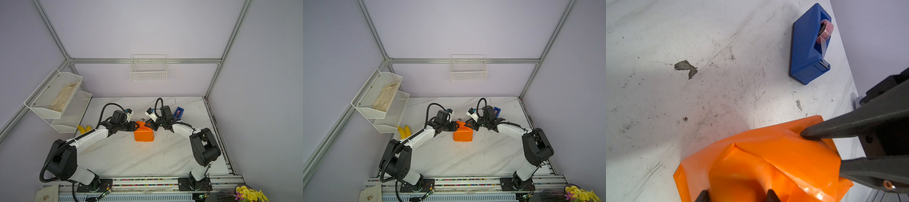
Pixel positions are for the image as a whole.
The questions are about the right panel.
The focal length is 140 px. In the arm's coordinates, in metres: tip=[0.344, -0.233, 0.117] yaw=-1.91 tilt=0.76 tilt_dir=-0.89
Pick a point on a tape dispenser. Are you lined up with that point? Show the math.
Tape dispenser: pixel (808, 45)
Spot straight below the gripper: (736, 200)
Error right in the picture ≈ 0.214 m
Error up in the picture ≈ 0.231 m
Picture right, in the arm's axes = (cos(yaw), sin(yaw)) = (cos(-1.91), sin(-1.91)) = (-0.333, -0.943)
Picture up, in the arm's axes = (-sin(yaw), cos(yaw)) = (0.943, -0.333)
Move = error right × picture right + error up × picture up = 0.214 × (-0.333, -0.943) + 0.231 × (0.943, -0.333) = (0.147, -0.279) m
New position = tip + move = (0.344, -0.233) + (0.147, -0.279) = (0.491, -0.512) m
Length of the move = √(0.147² + (-0.279)²) = 0.315 m
Lined up (within 0.02 m)? 0.315 ≥ 0.02, so no
